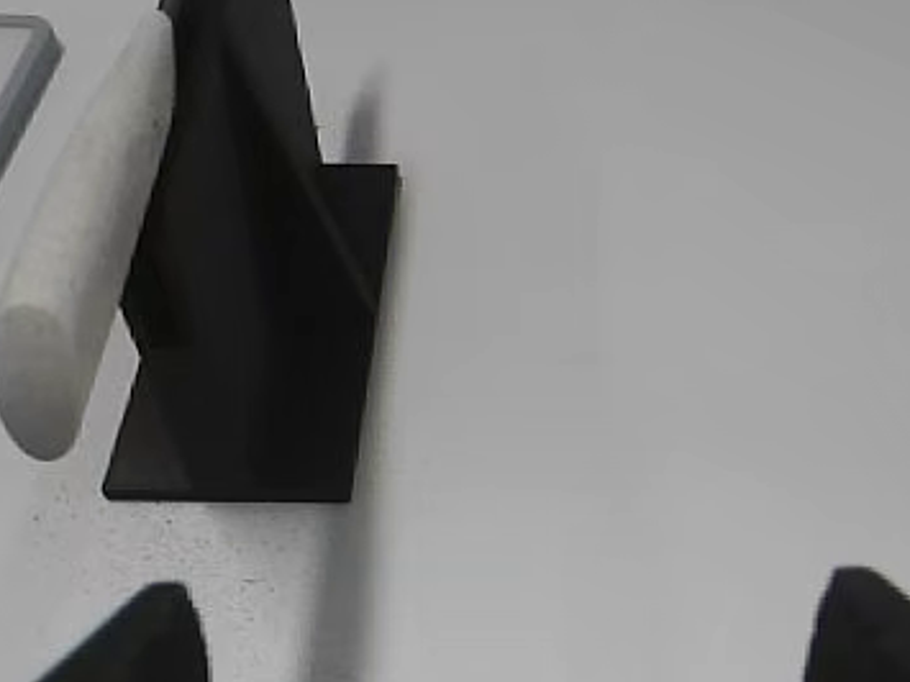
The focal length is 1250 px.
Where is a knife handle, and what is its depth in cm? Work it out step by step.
Position in the image: (80, 229)
Edge pixels: (30, 214), (133, 246)
Size in pixels = sqrt((133 - 30)^2 + (246 - 214)^2) = 108 px
Physical size: about 2.3 cm
Depth = focal length * physical size / size in pixels = 1250 * 2.3 / 108 = 26.6 cm
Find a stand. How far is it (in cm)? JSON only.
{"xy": [252, 280], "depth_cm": 38.3}
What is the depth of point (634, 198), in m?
0.481
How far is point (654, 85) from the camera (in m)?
0.523
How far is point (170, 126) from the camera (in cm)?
31.7
